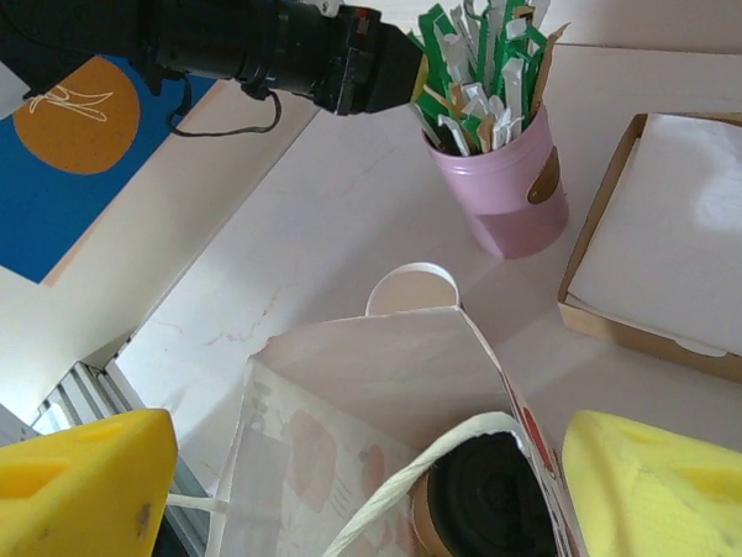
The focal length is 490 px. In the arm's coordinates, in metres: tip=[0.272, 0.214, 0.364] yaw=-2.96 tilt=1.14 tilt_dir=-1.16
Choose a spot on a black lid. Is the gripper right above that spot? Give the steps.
Black lid: at (495, 508)
Going straight down, the gripper lands at: (554, 547)
Error right in the picture: about -0.030 m
Error up in the picture: about 0.022 m
Picture right, in the arm's axes = (cos(yaw), sin(yaw)) = (cos(-2.96), sin(-2.96)) = (-0.984, -0.181)
Picture up, in the arm's axes = (-sin(yaw), cos(yaw)) = (0.181, -0.984)
Move = error right * picture right + error up * picture up = -0.030 * (-0.984, -0.181) + 0.022 * (0.181, -0.984) = (0.034, -0.016) m
New position = tip + move = (0.272, 0.214) + (0.034, -0.016) = (0.306, 0.198) m
Distance to move = sqrt(0.034^2 + (-0.016)^2) = 0.038 m
Lined up (within 0.02 m)? 0.038 >= 0.02, so no
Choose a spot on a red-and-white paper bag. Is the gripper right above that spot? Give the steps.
Red-and-white paper bag: at (341, 397)
Going straight down, the gripper lands at: (554, 547)
Error right in the picture: about -0.097 m
Error up in the picture: about 0.077 m
Picture right, in the arm's axes = (cos(yaw), sin(yaw)) = (cos(-2.96), sin(-2.96)) = (-0.984, -0.181)
Picture up, in the arm's axes = (-sin(yaw), cos(yaw)) = (0.181, -0.984)
Move = error right * picture right + error up * picture up = -0.097 * (-0.984, -0.181) + 0.077 * (0.181, -0.984) = (0.109, -0.058) m
New position = tip + move = (0.272, 0.214) + (0.109, -0.058) = (0.381, 0.156) m
Distance to move = sqrt(0.109^2 + (-0.058)^2) = 0.123 m
Lined up (within 0.02 m)? 0.123 >= 0.02, so no
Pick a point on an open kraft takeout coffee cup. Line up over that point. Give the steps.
Open kraft takeout coffee cup: at (412, 292)
Going straight down, the gripper lands at: (554, 547)
Error right in the picture: about -0.090 m
Error up in the picture: about 0.217 m
Picture right, in the arm's axes = (cos(yaw), sin(yaw)) = (cos(-2.96), sin(-2.96)) = (-0.984, -0.181)
Picture up, in the arm's axes = (-sin(yaw), cos(yaw)) = (0.181, -0.984)
Move = error right * picture right + error up * picture up = -0.090 * (-0.984, -0.181) + 0.217 * (0.181, -0.984) = (0.128, -0.197) m
New position = tip + move = (0.272, 0.214) + (0.128, -0.197) = (0.400, 0.017) m
Distance to move = sqrt(0.128^2 + (-0.197)^2) = 0.235 m
Lined up already (within 0.02 m)? 0.235 >= 0.02, so no
